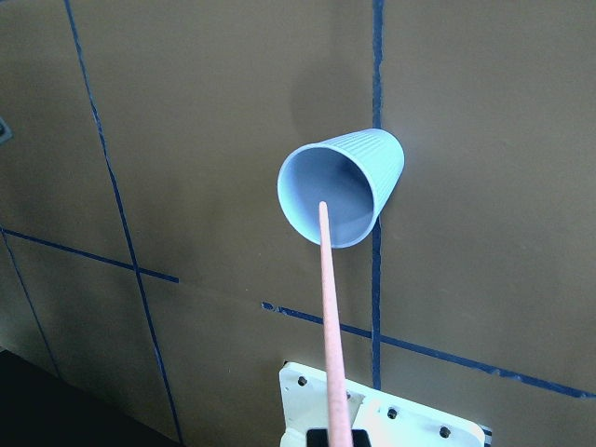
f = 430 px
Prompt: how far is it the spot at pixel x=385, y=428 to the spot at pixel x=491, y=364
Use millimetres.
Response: about 152 mm

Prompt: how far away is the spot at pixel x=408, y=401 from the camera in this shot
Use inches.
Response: about 19.6 in

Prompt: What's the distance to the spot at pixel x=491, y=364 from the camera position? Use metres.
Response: about 0.425 m

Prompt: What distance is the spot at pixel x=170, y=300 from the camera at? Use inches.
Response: about 25.9 in

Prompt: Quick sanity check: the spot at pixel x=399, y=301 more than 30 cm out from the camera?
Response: yes

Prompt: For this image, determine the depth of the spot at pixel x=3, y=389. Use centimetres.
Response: about 95.8 cm

